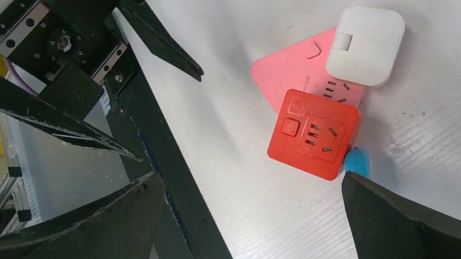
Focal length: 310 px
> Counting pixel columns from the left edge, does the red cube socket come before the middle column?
no
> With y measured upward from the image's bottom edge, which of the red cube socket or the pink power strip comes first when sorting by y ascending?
the red cube socket
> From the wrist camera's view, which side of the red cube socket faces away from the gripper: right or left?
right
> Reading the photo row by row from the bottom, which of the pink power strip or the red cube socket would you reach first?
the red cube socket
